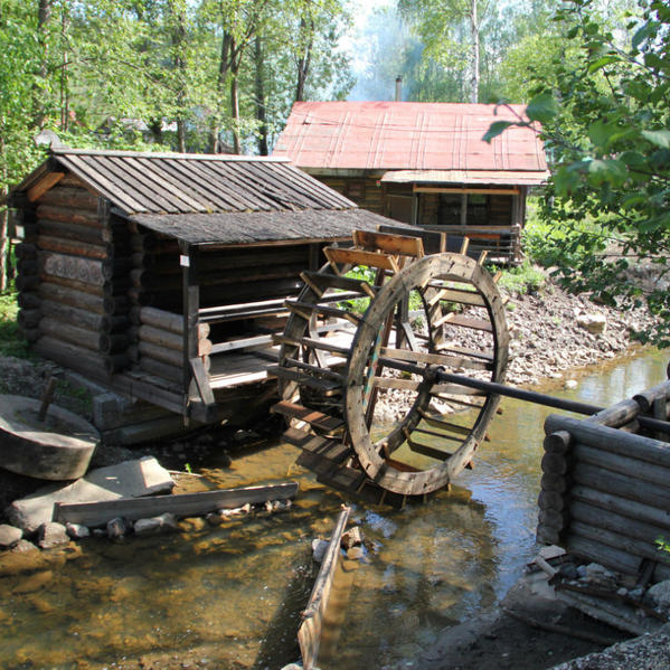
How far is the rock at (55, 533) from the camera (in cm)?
702.3
